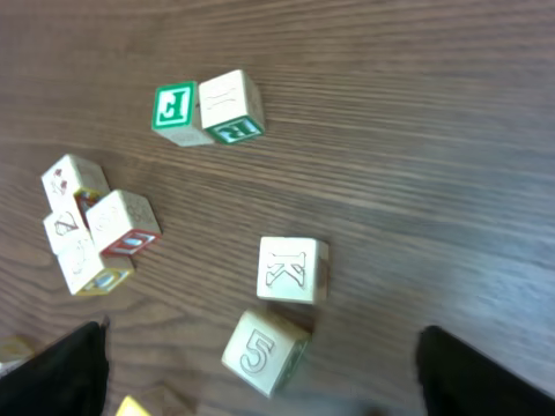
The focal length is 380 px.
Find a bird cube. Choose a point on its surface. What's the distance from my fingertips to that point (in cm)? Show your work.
Where the fingertips would meet: pixel (270, 344), depth ~ 9.5 cm
Bird cube: pixel (232, 116), depth ~ 21.6 cm
Forward = object depth - fingertip depth = 21.6 - 9.5 = 12.1 cm
Right of the fingertips ~ -2.2 cm
Down from the fingertips ~ -8.7 cm
Distance = sqrt(forward**2 + right**2 + down**2) = sqrt(12.1**2 + (-2.2)**2 + (-8.7)**2) = 15.1 cm
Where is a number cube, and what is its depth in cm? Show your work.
Location: (176, 116)
Opposite edges: (174, 85), (184, 145)
Span in pixels = sqrt((184 - 174)**2 + (145 - 85)**2) = 61 px
True span ~ 3.9 cm
Distance = focal length * true span / span in pixels = 380 * 3.9 / 61 = 24.3 cm
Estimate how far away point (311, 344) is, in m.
0.203
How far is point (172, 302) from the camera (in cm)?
24.1
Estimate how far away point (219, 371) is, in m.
0.220
